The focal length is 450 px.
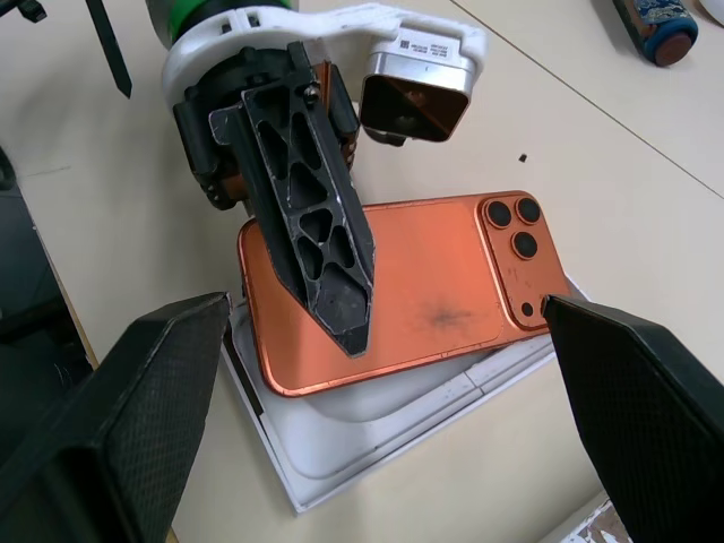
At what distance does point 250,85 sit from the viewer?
0.464ft

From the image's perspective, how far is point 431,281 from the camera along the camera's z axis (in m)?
0.20

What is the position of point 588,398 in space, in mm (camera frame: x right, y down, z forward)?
(43, 24, 82)

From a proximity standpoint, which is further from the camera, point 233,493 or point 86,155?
point 86,155

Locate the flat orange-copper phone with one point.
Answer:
[407, 284]

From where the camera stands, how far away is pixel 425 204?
0.21 metres

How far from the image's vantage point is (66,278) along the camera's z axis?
0.724 ft

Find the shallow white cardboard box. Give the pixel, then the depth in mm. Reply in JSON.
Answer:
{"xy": [373, 434], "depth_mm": 194}

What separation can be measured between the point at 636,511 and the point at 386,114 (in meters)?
0.15

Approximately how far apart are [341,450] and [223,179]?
121 mm

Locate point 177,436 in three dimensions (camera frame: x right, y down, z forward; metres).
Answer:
(-0.029, 0.027, 0.072)

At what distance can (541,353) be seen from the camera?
223 mm

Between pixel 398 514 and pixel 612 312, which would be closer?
pixel 612 312

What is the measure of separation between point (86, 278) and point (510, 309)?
0.683ft

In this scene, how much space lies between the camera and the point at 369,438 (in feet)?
0.64

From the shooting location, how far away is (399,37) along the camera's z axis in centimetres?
15.5

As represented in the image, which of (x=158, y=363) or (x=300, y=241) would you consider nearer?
(x=158, y=363)

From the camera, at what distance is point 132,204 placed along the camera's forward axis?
248 millimetres

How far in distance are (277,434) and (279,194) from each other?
0.12 meters
